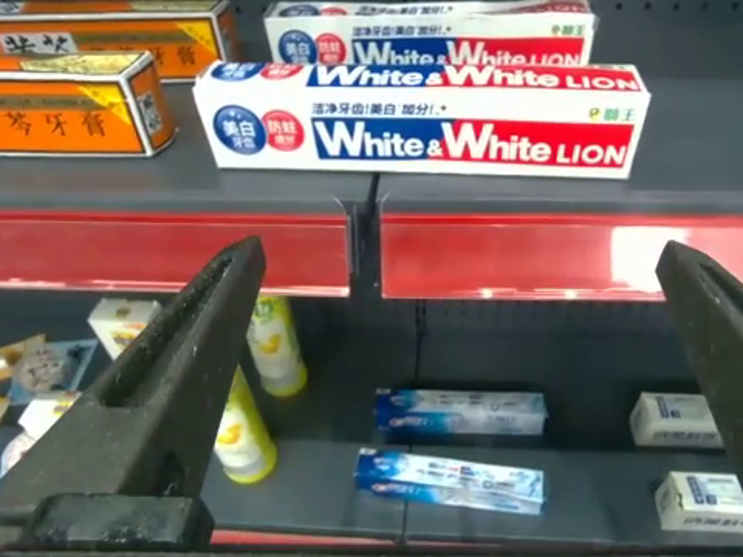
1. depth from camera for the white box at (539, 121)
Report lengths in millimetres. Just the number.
232
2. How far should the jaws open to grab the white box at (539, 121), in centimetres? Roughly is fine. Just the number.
5
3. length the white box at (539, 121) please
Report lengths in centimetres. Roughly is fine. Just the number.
21
